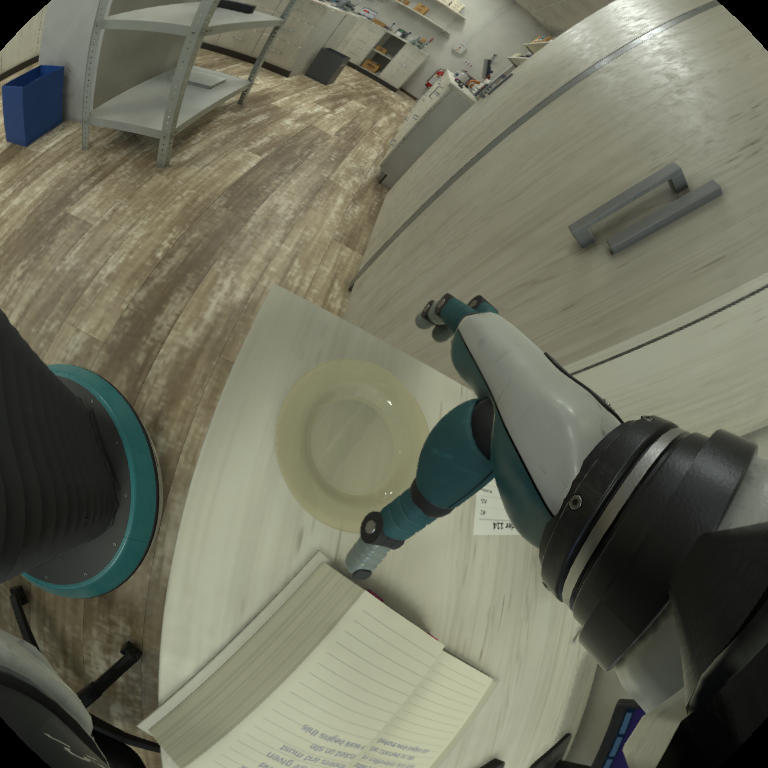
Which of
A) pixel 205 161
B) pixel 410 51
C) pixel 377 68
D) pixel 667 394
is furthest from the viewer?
pixel 377 68

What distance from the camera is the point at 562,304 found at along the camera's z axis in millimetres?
318

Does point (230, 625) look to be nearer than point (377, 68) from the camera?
Yes

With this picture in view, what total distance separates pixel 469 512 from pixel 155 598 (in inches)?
35.42

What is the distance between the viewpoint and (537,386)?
3.22 inches

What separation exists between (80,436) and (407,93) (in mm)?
5983

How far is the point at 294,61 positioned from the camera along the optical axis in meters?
1.575

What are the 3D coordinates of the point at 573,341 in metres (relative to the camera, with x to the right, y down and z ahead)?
(0.207, -0.046, 0.289)

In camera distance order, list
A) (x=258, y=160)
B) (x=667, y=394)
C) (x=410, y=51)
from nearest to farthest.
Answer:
(x=667, y=394)
(x=258, y=160)
(x=410, y=51)

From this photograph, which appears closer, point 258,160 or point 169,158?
point 169,158

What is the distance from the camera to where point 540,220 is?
1.308 feet

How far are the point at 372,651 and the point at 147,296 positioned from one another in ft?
3.658

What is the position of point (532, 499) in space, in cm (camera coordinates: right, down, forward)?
(3.8, 2.9, 6.8)

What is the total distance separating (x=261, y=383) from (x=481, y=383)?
0.513ft

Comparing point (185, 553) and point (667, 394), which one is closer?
point (185, 553)

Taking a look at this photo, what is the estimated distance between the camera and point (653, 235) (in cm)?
21.9

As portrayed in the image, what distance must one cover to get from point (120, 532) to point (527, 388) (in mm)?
725

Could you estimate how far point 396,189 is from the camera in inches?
57.47

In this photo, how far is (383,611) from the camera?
16.2cm

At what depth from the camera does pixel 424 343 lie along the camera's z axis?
0.559 meters

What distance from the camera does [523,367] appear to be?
92 mm

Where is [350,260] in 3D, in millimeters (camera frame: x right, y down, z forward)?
(-159, -587, 1369)

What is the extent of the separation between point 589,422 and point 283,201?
5.184ft
